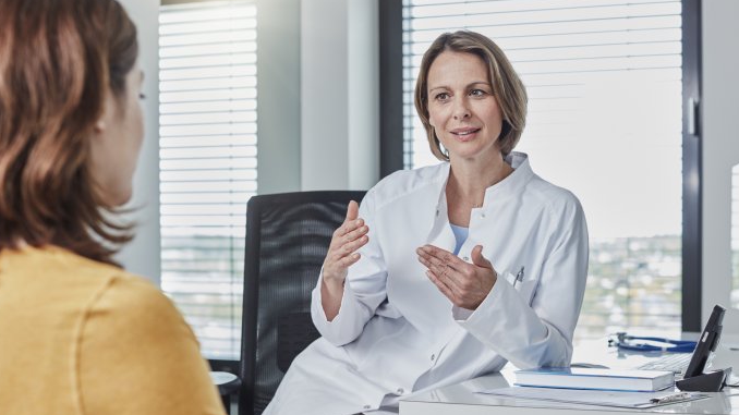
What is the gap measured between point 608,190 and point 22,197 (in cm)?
299

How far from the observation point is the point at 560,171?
354cm

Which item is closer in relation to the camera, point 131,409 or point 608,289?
point 131,409

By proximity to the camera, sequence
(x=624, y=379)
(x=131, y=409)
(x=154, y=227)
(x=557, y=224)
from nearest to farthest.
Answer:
(x=131, y=409) → (x=624, y=379) → (x=557, y=224) → (x=154, y=227)

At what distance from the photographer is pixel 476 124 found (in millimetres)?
2218

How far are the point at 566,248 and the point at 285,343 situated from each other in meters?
0.83

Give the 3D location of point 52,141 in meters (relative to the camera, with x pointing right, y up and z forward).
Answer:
(-0.24, 0.05, 0.73)

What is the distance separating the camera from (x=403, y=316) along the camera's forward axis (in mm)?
2182

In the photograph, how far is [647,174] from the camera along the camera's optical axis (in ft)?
11.4

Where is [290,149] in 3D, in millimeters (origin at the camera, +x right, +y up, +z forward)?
(-305, 223, 3707)

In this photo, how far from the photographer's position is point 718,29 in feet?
10.2

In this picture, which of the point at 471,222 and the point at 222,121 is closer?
the point at 471,222

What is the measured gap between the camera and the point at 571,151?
3532mm

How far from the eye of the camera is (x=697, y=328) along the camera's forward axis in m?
3.40

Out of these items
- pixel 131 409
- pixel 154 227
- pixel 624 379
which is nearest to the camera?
pixel 131 409

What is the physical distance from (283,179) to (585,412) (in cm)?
250

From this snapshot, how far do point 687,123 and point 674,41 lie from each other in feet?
1.03

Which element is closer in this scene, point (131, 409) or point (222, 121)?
point (131, 409)

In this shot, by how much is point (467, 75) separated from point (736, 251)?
3.09 ft

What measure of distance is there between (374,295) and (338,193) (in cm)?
42

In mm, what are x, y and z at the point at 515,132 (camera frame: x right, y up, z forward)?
(345, 178, 2268)

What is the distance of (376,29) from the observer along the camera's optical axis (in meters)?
3.78

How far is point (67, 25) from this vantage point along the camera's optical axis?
73cm
